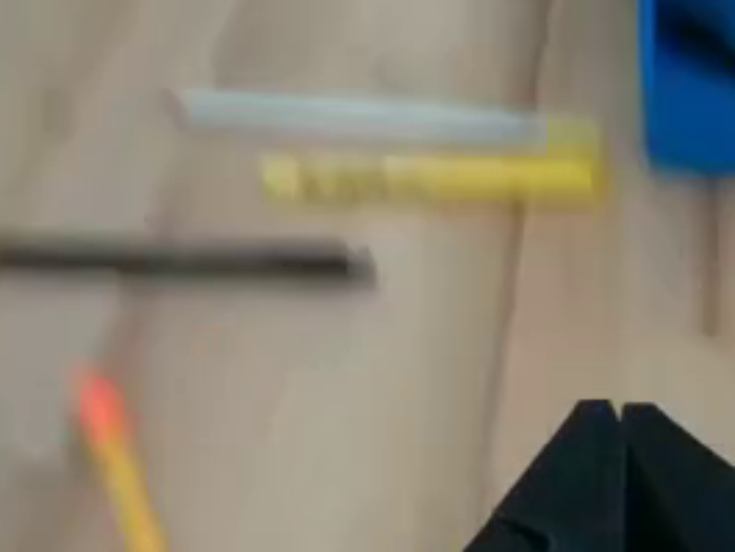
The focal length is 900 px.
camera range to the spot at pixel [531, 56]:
401 millimeters
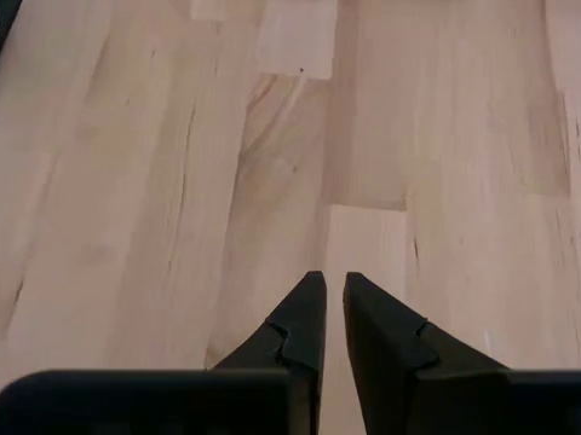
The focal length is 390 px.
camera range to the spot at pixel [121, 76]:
228 millimeters
